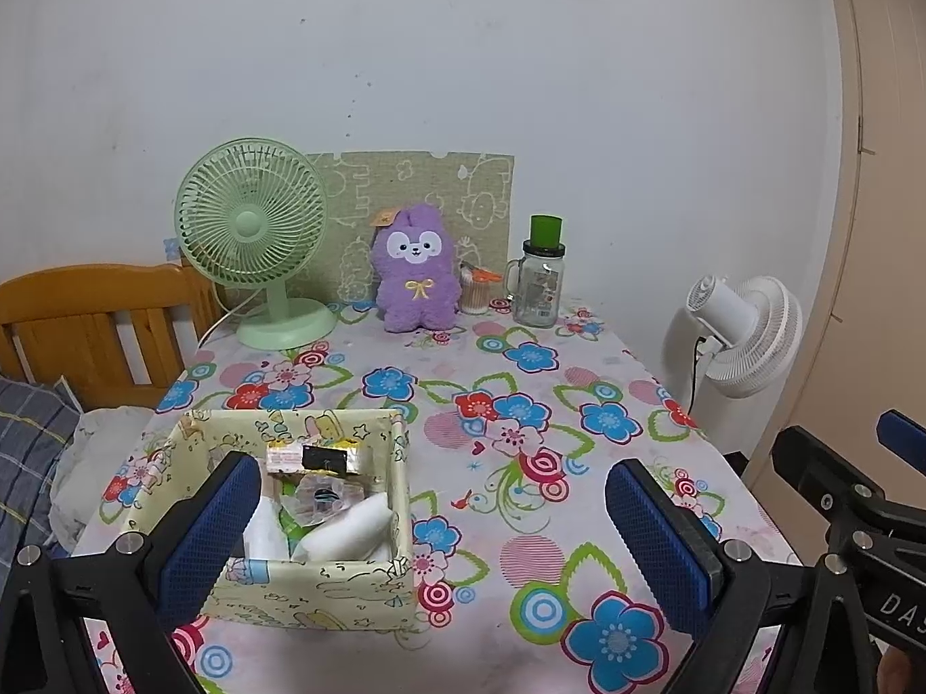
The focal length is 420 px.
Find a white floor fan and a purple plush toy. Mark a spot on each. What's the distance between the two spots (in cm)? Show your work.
White floor fan: at (755, 319), depth ≈ 68.8 cm
Purple plush toy: at (412, 252), depth ≈ 66.9 cm
Gap in the image plane ≈ 72.7 cm
Depth gap = 68.8 − 66.9 = 1.9 cm
Straight-line distance = √(gap in the image plane² + depth gap²) = √(72.7² + 1.9²) = 72.7 cm
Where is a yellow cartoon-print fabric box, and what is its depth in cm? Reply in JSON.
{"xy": [356, 595], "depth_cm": 21.4}
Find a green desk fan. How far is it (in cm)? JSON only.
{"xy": [250, 210], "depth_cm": 48.3}
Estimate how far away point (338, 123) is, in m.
0.647
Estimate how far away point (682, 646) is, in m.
0.208
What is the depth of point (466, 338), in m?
0.661
